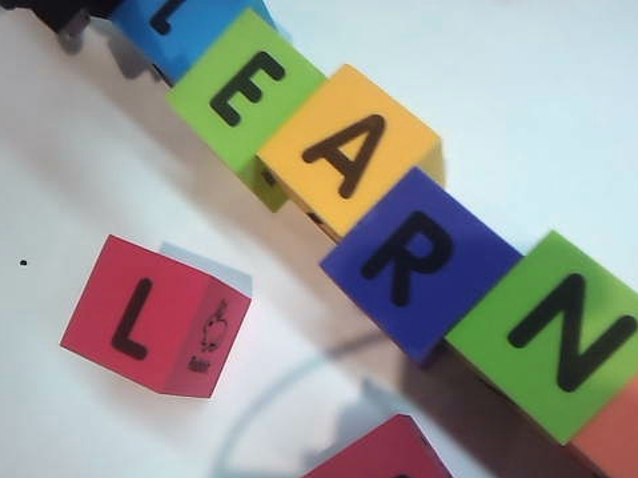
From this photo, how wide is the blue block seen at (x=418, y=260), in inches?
2.0 in

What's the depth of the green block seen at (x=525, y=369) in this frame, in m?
0.196 m

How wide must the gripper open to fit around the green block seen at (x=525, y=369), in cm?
4.9 cm

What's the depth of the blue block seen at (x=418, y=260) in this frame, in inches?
8.3 in

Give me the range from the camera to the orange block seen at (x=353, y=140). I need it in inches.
8.9 in

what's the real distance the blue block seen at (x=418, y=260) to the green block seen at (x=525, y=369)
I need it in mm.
50 mm

